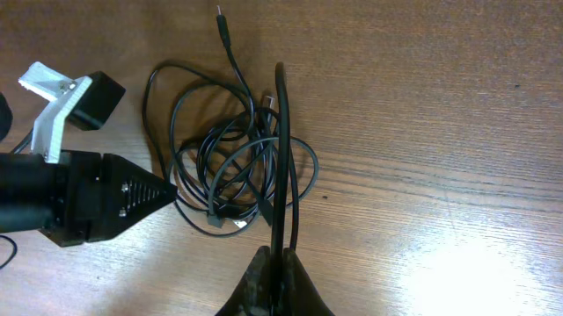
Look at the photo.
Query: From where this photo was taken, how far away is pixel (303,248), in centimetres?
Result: 29.5
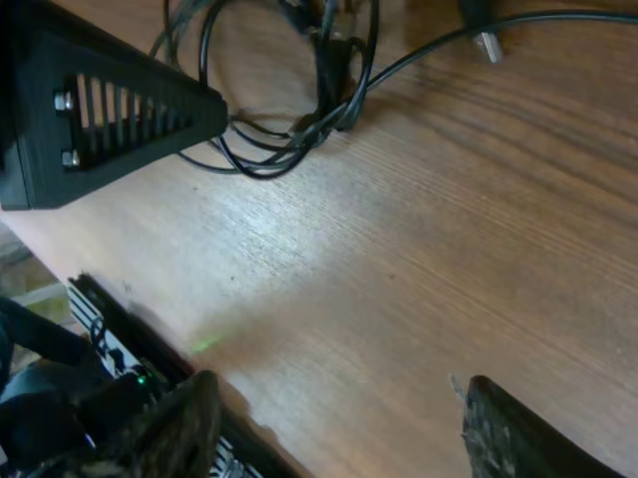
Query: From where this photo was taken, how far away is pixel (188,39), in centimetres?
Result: 31.7
